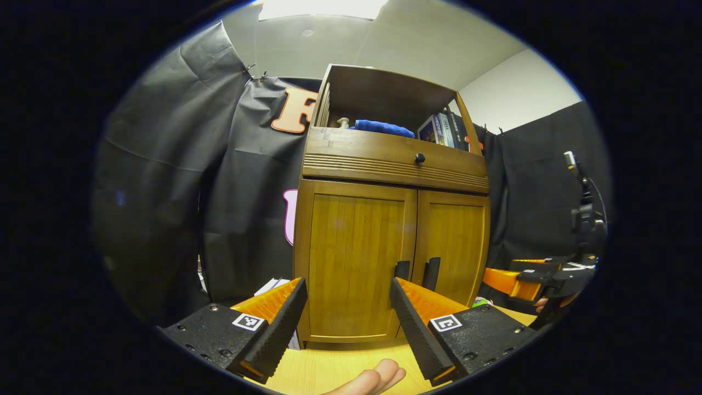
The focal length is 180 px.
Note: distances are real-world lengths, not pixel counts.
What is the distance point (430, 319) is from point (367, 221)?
0.993 feet

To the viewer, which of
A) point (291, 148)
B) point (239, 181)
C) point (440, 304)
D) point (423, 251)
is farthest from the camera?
point (291, 148)

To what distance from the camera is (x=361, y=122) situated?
0.436 metres

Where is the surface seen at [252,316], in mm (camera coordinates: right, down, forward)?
(-55, 75, 66)

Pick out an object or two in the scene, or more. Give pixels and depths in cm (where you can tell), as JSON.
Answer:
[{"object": "stand", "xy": [584, 214]}, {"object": "blue cloth", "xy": [381, 127], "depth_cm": 43.6}]

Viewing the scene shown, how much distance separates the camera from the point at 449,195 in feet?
1.330

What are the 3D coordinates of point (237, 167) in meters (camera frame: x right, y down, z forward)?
(-0.433, -0.147, 0.565)

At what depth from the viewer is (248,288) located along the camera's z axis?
0.579m

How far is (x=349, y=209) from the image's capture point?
1.230ft

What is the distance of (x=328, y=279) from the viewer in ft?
1.150

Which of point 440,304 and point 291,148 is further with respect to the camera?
point 291,148

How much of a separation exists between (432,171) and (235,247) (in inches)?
28.67

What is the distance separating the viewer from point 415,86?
1.826 feet

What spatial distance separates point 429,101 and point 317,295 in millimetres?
930

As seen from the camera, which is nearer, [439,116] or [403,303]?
[403,303]

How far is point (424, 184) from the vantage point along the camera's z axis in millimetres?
397

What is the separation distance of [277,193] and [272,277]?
1.381 feet

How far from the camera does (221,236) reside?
50.6cm
